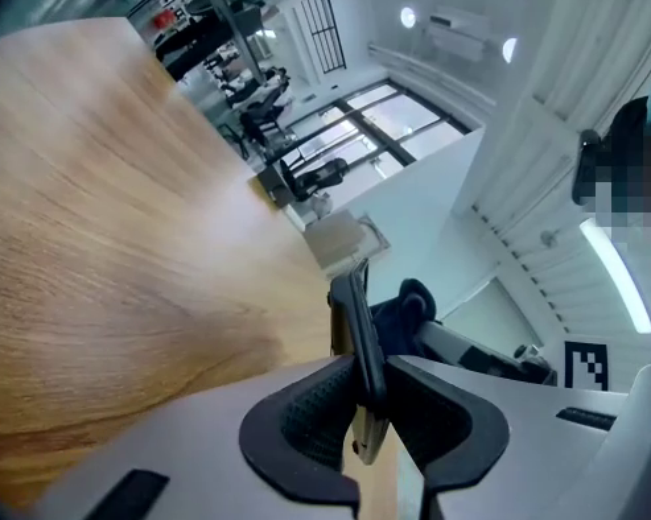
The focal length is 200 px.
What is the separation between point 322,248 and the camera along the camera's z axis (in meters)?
2.871

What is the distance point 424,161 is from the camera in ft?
9.928

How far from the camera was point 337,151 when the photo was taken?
4083 mm

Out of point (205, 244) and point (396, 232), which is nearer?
point (205, 244)

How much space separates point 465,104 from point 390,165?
2.400 metres

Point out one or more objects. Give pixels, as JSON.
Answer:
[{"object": "calculator", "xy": [358, 333]}]

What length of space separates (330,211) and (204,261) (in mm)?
3214

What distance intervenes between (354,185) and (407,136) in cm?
171.6

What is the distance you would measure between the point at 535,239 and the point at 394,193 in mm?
2190

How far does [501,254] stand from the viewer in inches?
87.88

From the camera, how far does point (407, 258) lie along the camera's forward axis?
107.85 inches

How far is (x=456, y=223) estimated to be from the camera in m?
2.621

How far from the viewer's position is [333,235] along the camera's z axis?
295.1cm

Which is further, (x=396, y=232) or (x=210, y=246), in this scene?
(x=396, y=232)

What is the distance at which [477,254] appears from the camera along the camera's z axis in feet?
7.913

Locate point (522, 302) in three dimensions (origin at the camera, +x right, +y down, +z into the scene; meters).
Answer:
(2.824, 0.660, 2.032)

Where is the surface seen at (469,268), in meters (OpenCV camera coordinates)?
(2.050, 0.131, 2.410)

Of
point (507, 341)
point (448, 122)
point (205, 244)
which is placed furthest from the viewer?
point (448, 122)
